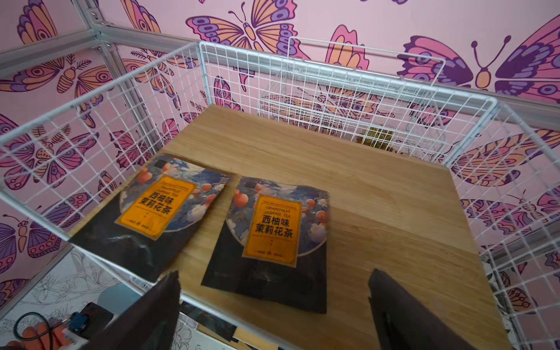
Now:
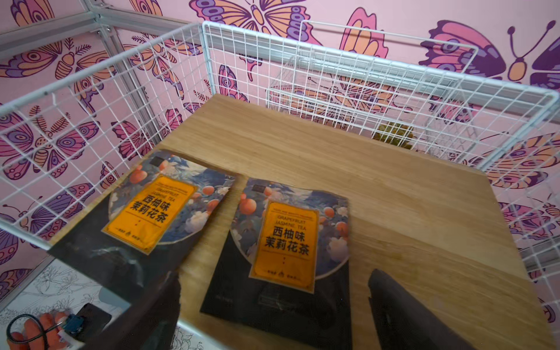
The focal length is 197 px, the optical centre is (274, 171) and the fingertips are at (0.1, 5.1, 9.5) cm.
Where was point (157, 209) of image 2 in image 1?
[162, 203]
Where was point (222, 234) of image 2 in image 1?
[219, 223]
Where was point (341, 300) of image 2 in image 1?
[319, 272]
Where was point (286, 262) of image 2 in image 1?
[273, 243]
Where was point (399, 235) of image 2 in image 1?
[370, 221]
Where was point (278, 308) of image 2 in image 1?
[266, 279]
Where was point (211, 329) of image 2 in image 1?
[210, 298]
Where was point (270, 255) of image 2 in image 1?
[260, 238]
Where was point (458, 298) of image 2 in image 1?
[417, 269]
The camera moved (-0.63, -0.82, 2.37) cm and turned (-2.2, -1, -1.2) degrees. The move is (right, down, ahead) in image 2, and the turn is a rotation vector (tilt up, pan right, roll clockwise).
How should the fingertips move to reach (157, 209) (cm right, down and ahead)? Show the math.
Match in image 1: (162, 203)
Lens distortion: small
Without the rotation = (162, 203) rotated by (2.2, 1, 1.2) degrees = (167, 193)
Disparity in y = 193 − 209 = -16 px
Pixels from centre = 193 − 171 = 22 px
Depth = (focal length × move down − pixels from centre × move ahead) ÷ disparity = (197 × (-0.82) − 22 × 2.37) ÷ (-16) = (-161.54 − 52.14) ÷ (-16) = -213.68 ÷ (-16) = 13.4 cm
Right of the camera ≈ -8.0 cm
Down from the camera ≈ 2.4 cm
Offset = (right, down, depth) − fingertips = (-8.0, 2.4, 13.4) − (0.1, 5.1, 9.5) = (-8.1, -2.7, 3.9) cm
Between the fingers? no
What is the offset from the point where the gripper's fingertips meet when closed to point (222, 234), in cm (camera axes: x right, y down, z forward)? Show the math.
Match in image 1: (219, 223)
Lens distortion: small
Without the rotation = (219, 223) rotated by (2.2, 1, 1.2) degrees = (222, 214)
Disparity in y = 214 − 234 = -20 px
Pixels from centre = 214 − 171 = 43 px
Depth = (focal length × move down − pixels from centre × move ahead) ÷ disparity = (197 × (-0.82) − 43 × 2.37) ÷ (-20) = (-161.54 − 101.91) ÷ (-20) = -263.45 ÷ (-20) = 13.2 cm
Right of the camera ≈ -3.5 cm
Down from the camera ≈ 3.9 cm
Offset = (right, down, depth) − fingertips = (-3.5, 3.9, 13.2) − (0.1, 5.1, 9.5) = (-3.6, -1.2, 3.7) cm
Between the fingers? no
